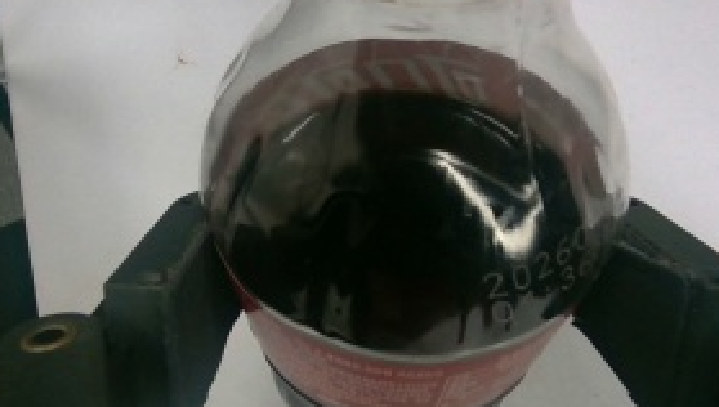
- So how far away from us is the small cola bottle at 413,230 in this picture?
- Approximately 69 millimeters.
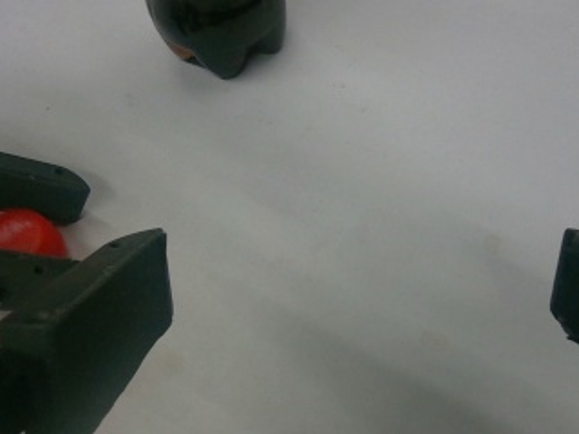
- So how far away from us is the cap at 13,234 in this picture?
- Approximately 144 millimeters.
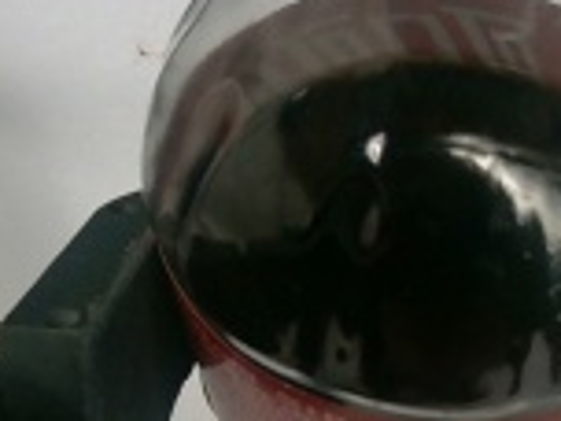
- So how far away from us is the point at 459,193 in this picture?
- Approximately 66 millimeters.
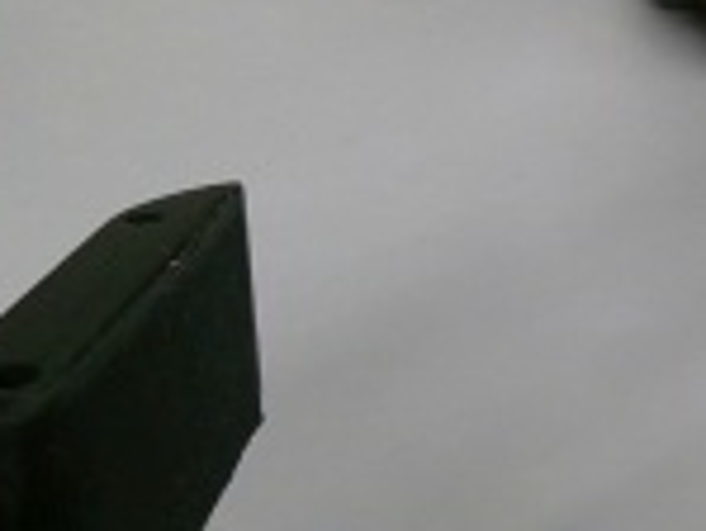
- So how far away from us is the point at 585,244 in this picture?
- Approximately 200 millimeters.
